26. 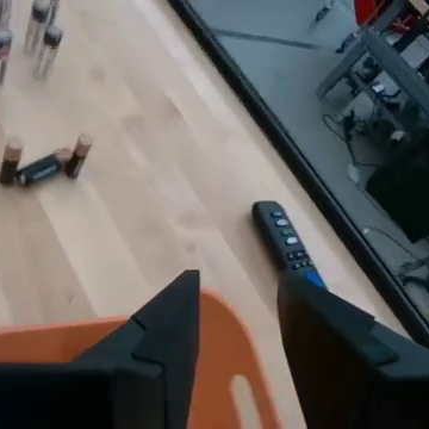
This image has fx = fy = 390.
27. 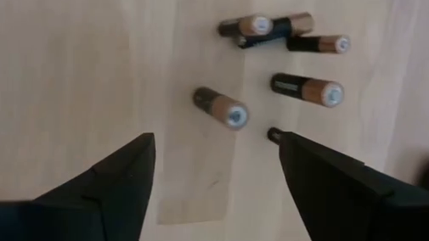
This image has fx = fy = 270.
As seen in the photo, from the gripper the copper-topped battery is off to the right.
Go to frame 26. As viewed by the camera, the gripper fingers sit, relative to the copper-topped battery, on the right.
